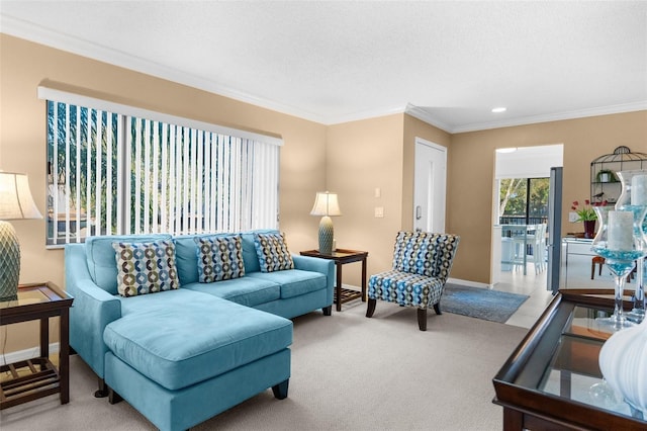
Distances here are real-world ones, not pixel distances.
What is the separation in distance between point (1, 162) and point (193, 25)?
1.65m

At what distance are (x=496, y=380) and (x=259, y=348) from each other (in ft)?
4.36

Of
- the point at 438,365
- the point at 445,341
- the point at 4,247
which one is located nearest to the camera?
the point at 4,247

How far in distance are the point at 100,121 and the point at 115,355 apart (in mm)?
1996

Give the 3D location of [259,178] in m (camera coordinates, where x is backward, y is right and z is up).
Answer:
(-4.41, -0.77, 0.44)

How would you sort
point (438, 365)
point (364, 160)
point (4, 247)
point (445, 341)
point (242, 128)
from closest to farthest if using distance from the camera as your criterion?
point (4, 247)
point (438, 365)
point (445, 341)
point (242, 128)
point (364, 160)

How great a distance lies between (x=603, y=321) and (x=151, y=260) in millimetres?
2886

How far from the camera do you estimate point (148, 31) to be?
8.79ft

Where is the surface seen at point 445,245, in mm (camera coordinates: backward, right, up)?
(-3797, 1259, -308)

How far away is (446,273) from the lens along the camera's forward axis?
151 inches

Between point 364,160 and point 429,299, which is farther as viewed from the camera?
point 364,160

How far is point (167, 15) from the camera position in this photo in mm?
2438

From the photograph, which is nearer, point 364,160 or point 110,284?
point 110,284

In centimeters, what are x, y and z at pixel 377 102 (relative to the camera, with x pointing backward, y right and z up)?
(-442, 65, 136)

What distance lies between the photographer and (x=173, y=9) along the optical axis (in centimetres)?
235

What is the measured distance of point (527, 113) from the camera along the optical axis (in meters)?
4.75

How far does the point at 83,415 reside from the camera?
6.53ft

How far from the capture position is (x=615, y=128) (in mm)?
4344

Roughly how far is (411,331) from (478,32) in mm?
2527

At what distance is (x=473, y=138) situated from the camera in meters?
5.54

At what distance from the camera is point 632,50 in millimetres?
2842

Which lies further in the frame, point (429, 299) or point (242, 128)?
point (242, 128)

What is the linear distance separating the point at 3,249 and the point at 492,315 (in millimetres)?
4230
